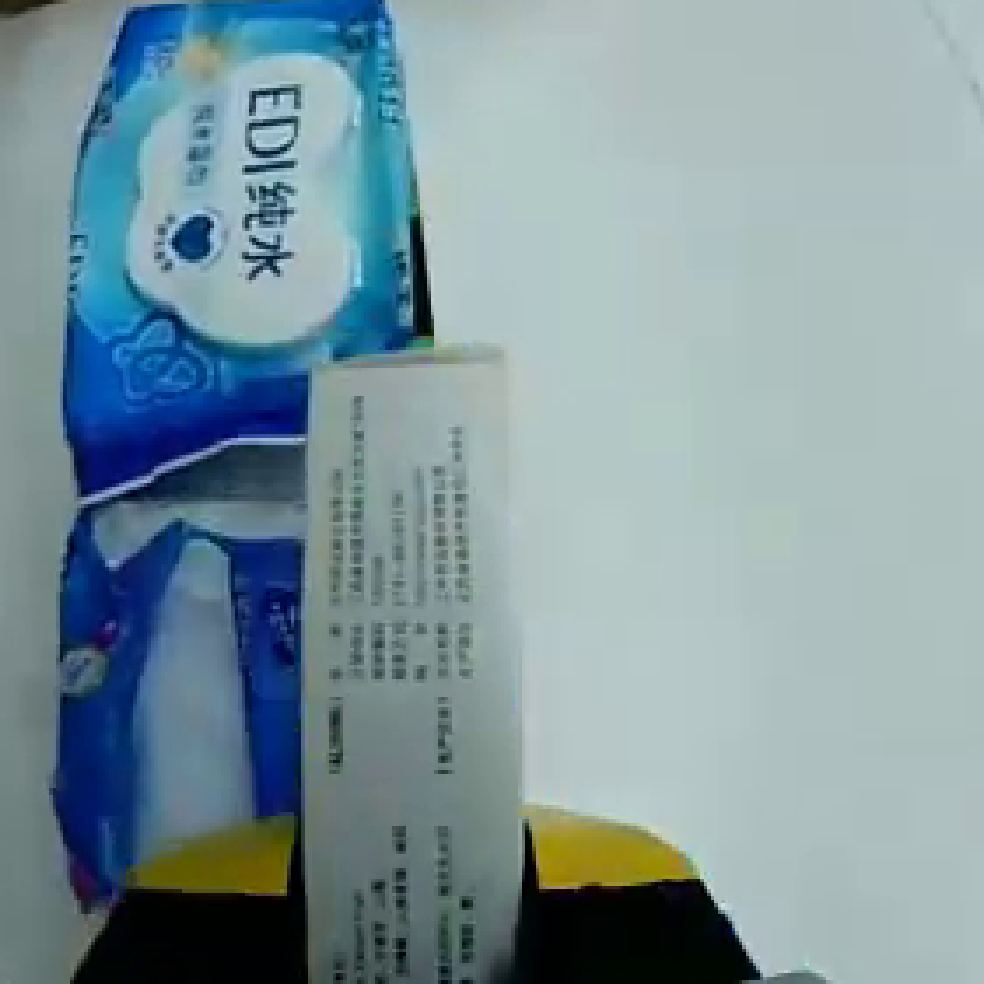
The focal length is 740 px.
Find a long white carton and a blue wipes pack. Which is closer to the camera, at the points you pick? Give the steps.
Long white carton: at (411, 611), depth ≈ 9.4 cm
Blue wipes pack: at (246, 159), depth ≈ 21.3 cm
Compare the depths: 9.4 < 21.3
Closer to the camera: long white carton
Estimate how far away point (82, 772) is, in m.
0.158
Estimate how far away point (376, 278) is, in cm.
20.4
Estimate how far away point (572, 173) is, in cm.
25.0
